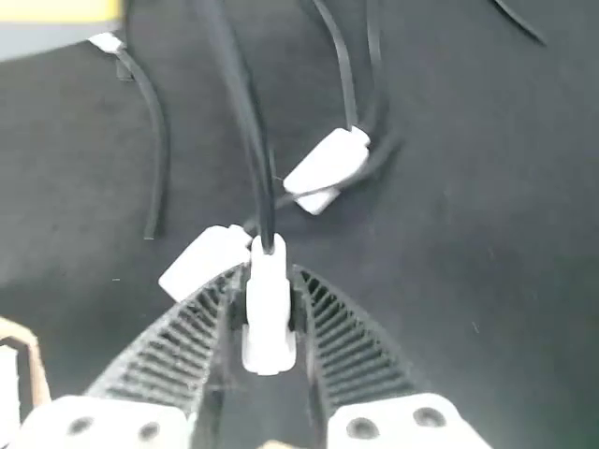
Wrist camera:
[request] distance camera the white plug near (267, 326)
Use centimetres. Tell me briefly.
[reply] Looks like 11.8 centimetres.
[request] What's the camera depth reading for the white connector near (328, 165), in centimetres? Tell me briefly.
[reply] Looks like 24.8 centimetres.
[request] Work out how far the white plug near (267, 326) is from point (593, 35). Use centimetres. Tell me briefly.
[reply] About 29.0 centimetres apart.
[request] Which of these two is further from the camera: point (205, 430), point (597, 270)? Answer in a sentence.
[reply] The more distant is point (597, 270).
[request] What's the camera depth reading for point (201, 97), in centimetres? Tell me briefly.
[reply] Close to 27.6 centimetres.
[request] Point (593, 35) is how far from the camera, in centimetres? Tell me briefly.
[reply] 26.9 centimetres from the camera.
